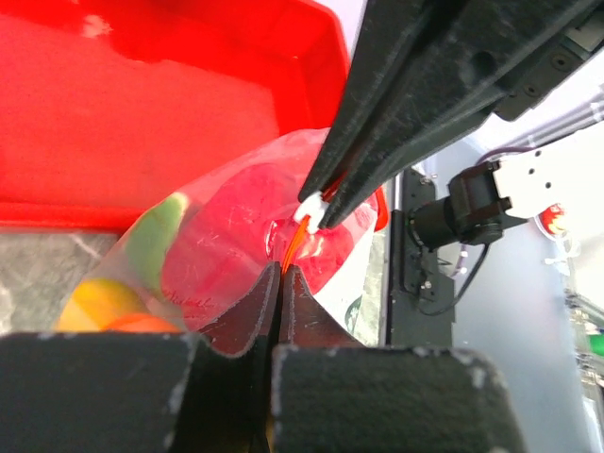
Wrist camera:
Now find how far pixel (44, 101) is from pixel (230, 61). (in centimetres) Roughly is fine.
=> 21 centimetres
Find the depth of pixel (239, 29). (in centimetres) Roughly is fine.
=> 44 centimetres
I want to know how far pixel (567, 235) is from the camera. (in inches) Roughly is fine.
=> 33 inches
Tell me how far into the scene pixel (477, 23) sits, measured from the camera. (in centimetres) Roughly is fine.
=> 8 centimetres
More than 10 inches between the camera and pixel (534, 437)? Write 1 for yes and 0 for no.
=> 1
